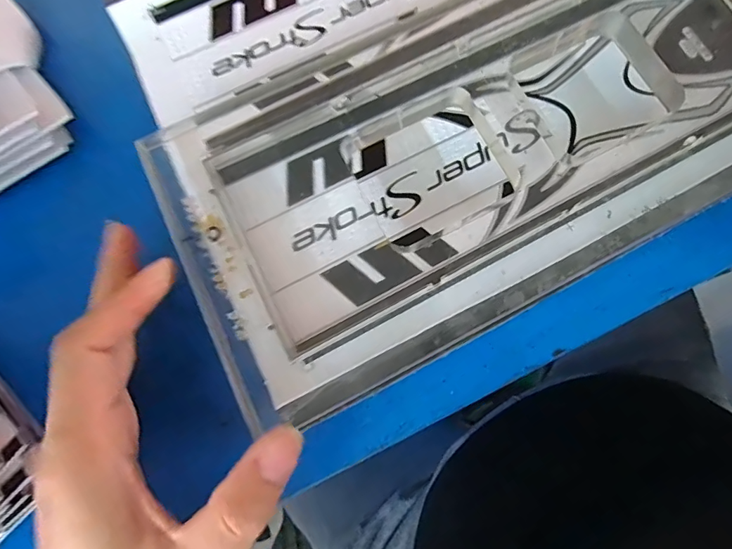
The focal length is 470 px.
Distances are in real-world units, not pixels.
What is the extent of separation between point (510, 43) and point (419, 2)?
0.071m

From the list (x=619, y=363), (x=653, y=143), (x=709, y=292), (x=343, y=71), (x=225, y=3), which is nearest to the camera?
(x=653, y=143)

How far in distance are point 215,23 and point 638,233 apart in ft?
0.815

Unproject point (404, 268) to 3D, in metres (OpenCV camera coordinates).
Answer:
(0.019, -0.003, 0.216)

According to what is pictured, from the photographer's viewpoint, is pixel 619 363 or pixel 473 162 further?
pixel 619 363

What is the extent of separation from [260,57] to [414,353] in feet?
0.590

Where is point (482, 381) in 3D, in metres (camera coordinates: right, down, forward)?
(0.058, 0.053, 0.228)

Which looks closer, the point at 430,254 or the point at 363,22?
the point at 430,254

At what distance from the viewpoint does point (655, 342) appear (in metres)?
0.460

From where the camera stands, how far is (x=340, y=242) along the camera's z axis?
0.732ft

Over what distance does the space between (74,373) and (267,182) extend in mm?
108

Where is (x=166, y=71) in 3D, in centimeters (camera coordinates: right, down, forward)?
(-10.6, -11.0, 26.7)

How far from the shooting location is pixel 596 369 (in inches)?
19.14

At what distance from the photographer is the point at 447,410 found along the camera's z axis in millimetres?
229

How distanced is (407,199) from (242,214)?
7.8 cm

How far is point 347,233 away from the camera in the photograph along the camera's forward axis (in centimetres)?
22.3

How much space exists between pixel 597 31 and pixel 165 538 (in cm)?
29.1

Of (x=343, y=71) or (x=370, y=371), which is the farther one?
(x=343, y=71)

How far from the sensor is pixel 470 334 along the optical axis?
207 millimetres

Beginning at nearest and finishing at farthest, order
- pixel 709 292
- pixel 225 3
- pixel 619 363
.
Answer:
pixel 225 3, pixel 709 292, pixel 619 363

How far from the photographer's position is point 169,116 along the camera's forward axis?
25.9 centimetres

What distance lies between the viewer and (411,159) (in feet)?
0.766

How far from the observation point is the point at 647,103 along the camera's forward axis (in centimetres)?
21.7
